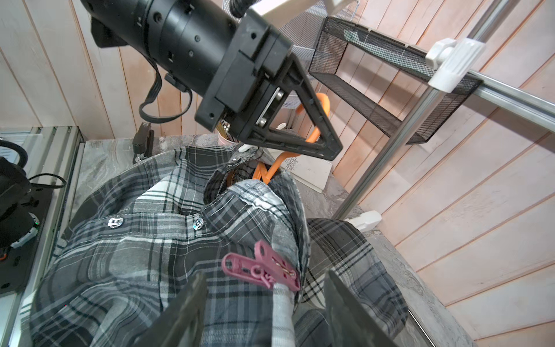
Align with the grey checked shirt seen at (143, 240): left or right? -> left
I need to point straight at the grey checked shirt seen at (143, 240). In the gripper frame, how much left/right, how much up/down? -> left 0.116m and down 0.048m
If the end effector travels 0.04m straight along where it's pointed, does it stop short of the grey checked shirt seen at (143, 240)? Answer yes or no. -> yes
